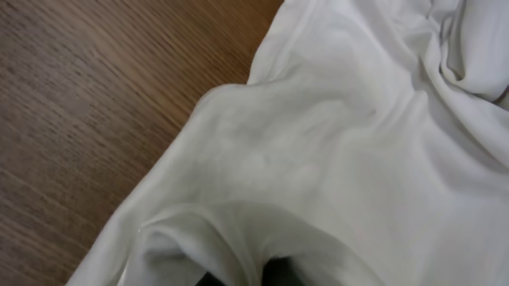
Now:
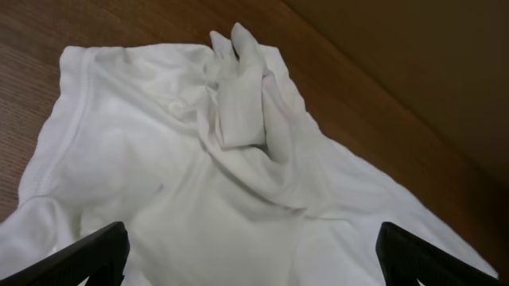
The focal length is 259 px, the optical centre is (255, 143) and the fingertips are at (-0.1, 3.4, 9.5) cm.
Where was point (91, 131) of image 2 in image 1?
[320, 25]
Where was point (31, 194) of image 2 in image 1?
[266, 70]
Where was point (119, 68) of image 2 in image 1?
out of view
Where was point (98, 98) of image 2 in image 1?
out of view
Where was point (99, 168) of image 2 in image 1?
[325, 64]
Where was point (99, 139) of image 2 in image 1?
[326, 36]
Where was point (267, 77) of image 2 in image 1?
out of view
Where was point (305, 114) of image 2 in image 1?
out of view
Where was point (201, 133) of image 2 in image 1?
[429, 63]
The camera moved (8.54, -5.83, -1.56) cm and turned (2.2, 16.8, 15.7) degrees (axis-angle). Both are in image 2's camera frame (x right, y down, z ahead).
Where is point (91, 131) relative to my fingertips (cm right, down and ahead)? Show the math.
Same point in image 1: (320, 25)
Lens distortion: small
Corrected for the turn = (320, 25) rotated by (-2.2, -16.8, -15.7) degrees = (211, 36)
Shift in x = 211 - 91 = 120 px
Pixels from centre = 211 - 255 = -44 px
Depth = (focal length * move right - pixels from centre * move ahead) / shift = (259 * 8.54 - (-44) * (-1.56)) / 120 = (2211.86 - 68.64) / 120 = 2143.22 / 120 = 17.9 cm
Right of the camera = (x - centre x) * depth / focal length = (91 - 255) * 17.9 / 259 = -11.3 cm
Down from the camera = (y - centre y) * depth / focal length = (131 - 143) * 17.9 / 259 = -0.8 cm
Offset = (right, down, depth) - fingertips = (-11.3, -0.8, 17.9) - (-0.1, 3.4, 9.5) = (-11.2, -4.2, 8.4) cm
Is that point where the fingertips would close? no
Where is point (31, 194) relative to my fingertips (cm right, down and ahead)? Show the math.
Same point in image 1: (266, 70)
Lens distortion: small
Corrected for the turn = (266, 70) rotated by (-2.2, -16.8, -15.7) degrees = (170, 88)
Shift in x = 170 - 31 = 139 px
Pixels from centre = 170 - 255 = -85 px
Depth = (focal length * move right - pixels from centre * move ahead) / shift = (259 * 8.54 - (-85) * (-1.56)) / 139 = (2211.86 - 132.6) / 139 = 2079.26 / 139 = 15.0 cm
Right of the camera = (x - centre x) * depth / focal length = (31 - 255) * 15.0 / 259 = -13.0 cm
Down from the camera = (y - centre y) * depth / focal length = (194 - 143) * 15.0 / 259 = 3.0 cm
Offset = (right, down, depth) - fingertips = (-13.0, 3.0, 15.0) - (-0.1, 3.4, 9.5) = (-12.9, -0.4, 5.5) cm
Is that point where the fingertips would close? no
